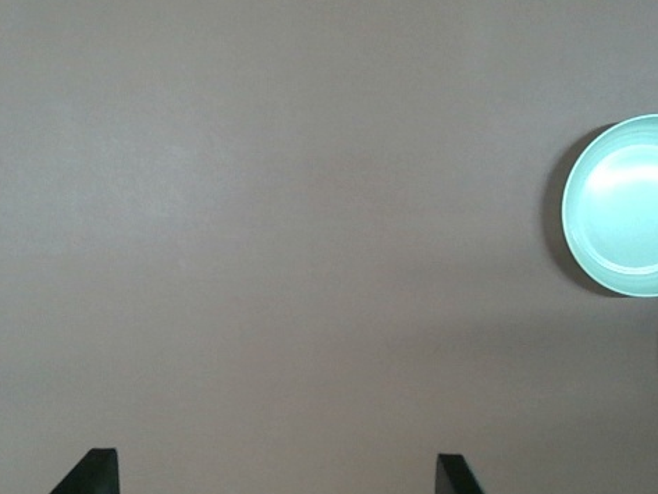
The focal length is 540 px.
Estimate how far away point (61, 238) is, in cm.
62.4
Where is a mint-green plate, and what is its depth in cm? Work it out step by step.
Location: (655, 196)
Endpoints: (653, 114), (653, 295)
Size in the image = 295 - 114 = 181 px
True size ~ 19.8 cm
Distance from the camera = focal length * true size / size in the image = 540 * 19.8 / 181 = 59.1 cm
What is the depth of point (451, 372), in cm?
63.5
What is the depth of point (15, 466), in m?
0.66
